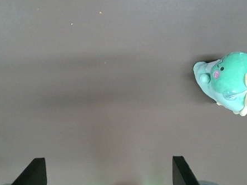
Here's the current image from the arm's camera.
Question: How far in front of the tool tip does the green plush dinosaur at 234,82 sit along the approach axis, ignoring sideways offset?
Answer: 0.258 m or so.

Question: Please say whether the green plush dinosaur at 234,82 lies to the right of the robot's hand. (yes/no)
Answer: yes

